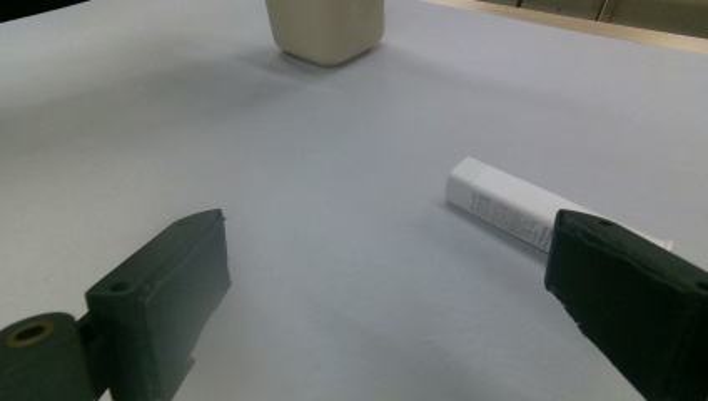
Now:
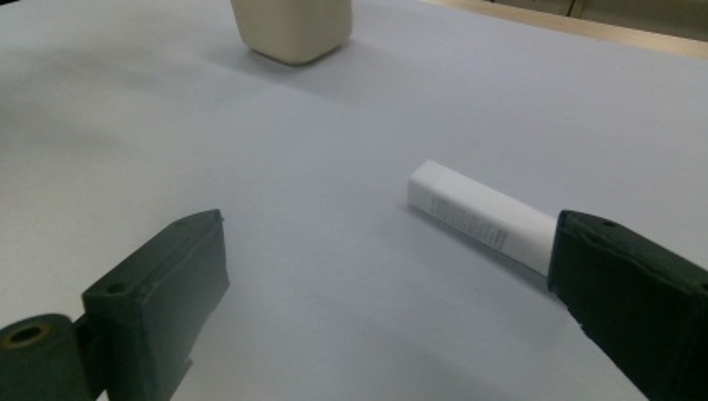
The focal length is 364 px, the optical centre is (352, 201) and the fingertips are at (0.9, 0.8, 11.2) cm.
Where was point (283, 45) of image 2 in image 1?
[315, 47]
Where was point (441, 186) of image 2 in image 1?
[481, 182]
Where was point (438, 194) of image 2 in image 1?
[479, 190]
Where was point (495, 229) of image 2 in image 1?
[539, 226]
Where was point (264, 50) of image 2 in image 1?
[297, 52]
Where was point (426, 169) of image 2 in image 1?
[466, 166]
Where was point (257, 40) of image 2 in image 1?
[290, 42]
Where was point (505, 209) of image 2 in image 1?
[550, 205]
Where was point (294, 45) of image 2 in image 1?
[327, 47]
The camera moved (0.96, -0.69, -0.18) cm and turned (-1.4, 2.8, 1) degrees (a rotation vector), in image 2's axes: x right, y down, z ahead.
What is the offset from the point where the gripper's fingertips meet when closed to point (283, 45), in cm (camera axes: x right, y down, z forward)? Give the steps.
Match in image 1: (315, 47)
Lens distortion: small, but the point shifts too little to triangulate reliably
Estimated depth ≈ 28.4 cm
Right of the camera = (x - centre x) · depth / focal length = (283 - 352) · 28.4 / 364 = -5.4 cm
Down from the camera = (y - centre y) · depth / focal length = (45 - 201) · 28.4 / 364 = -12.2 cm
Offset = (right, down, depth) - fingertips = (-5.4, -12.2, 28.4) - (0.9, 0.8, 11.2) = (-6.3, -13.0, 17.2) cm
Between the fingers? no
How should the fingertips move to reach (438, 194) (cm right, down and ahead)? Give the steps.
Match in image 1: (479, 190)
Lens distortion: small
Corrected for the turn = (479, 190) rotated by (1.4, -2.8, -1) degrees = (459, 179)
Parallax in x = 459 - 438 = 21 px
Pixels from centre = 459 - 352 = 107 px
Depth = (focal length · move right - pixels from centre · move ahead) / parallax = (364 · 0.96 - 107 · (-0.18)) / 21 = (349.44 - (-19.26)) / 21 = 368.7 / 21 = 17.6 cm
Right of the camera = (x - centre x) · depth / focal length = (438 - 352) · 17.6 / 364 = 4.2 cm
Down from the camera = (y - centre y) · depth / focal length = (194 - 201) · 17.6 / 364 = -0.3 cm
Offset = (right, down, depth) - fingertips = (4.2, -0.3, 17.6) - (0.9, 0.8, 11.2) = (3.3, -1.1, 6.4) cm
Between the fingers? no
